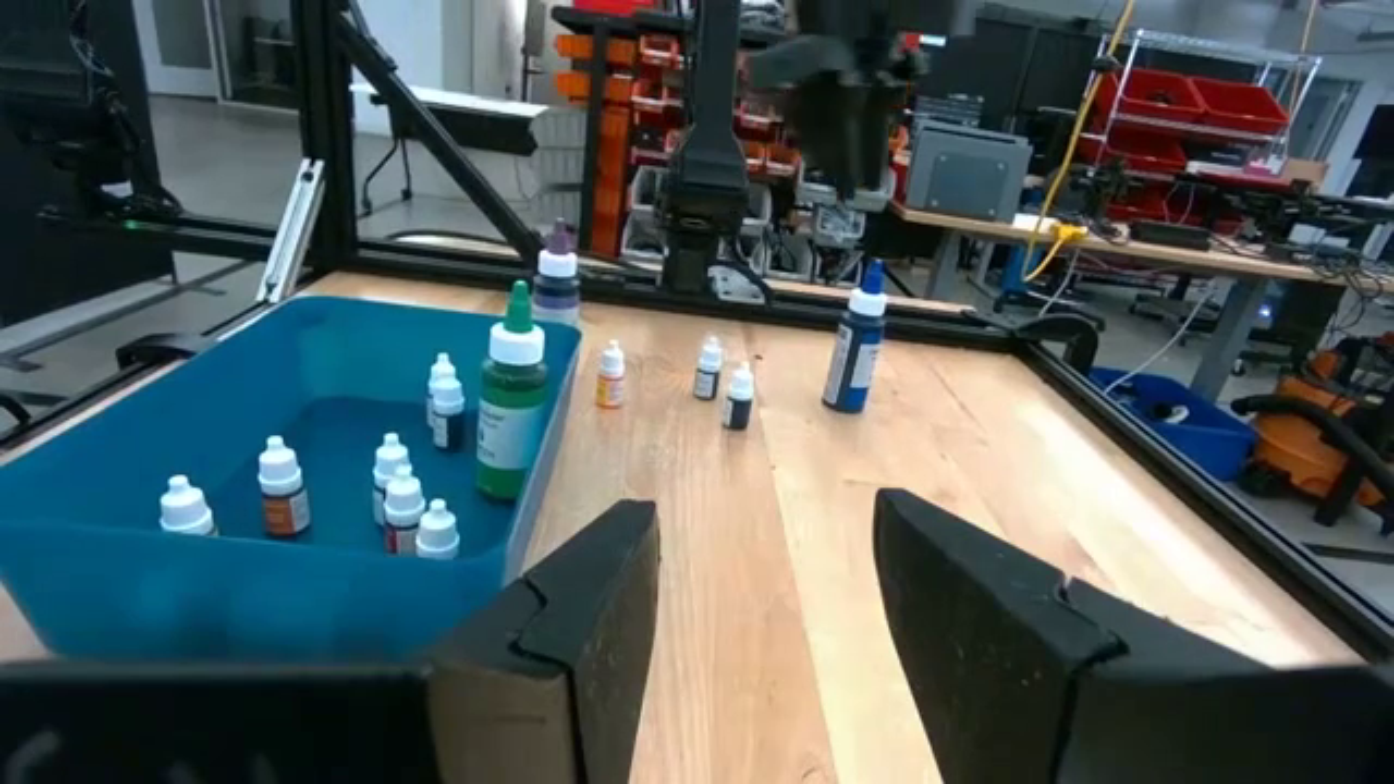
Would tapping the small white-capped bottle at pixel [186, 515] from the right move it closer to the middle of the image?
no
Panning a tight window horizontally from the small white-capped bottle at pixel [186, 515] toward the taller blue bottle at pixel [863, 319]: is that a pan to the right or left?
right
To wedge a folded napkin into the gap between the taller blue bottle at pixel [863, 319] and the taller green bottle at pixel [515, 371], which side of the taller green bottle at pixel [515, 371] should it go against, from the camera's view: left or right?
right
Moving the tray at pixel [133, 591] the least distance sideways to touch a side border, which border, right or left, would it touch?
left
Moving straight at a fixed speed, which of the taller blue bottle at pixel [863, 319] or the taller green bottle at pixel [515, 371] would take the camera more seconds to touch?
the taller blue bottle
